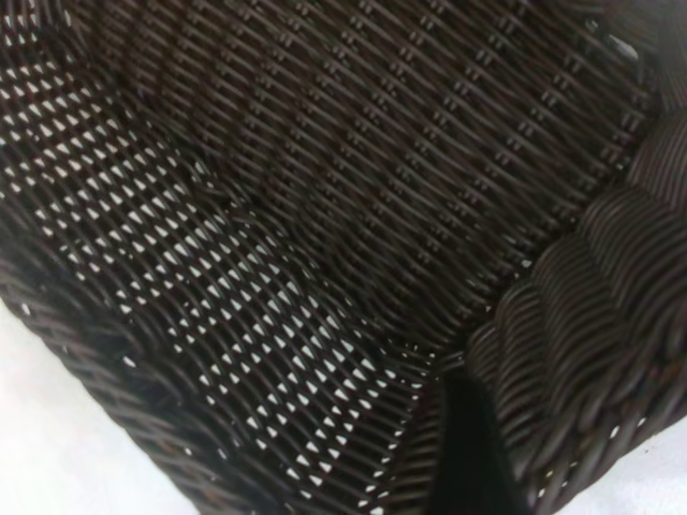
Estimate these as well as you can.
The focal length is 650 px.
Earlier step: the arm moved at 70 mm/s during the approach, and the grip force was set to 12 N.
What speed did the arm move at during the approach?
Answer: The arm moved at 70 mm/s during the approach.
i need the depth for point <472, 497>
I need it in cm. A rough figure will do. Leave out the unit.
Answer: 9
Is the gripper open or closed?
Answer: Can't tell from this view
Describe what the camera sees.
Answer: The camera is looking closely into a dark brown woven basket with nothing obvious inside it. Light shows through the gaps in the weave on one side. A pale surface is visible beyond the rim.
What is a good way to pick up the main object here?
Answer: Grip it gently by its thick braided rim so the thinner woven strands don't get bent or snagged.
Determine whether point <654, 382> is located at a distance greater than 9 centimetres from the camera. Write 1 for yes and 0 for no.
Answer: 1
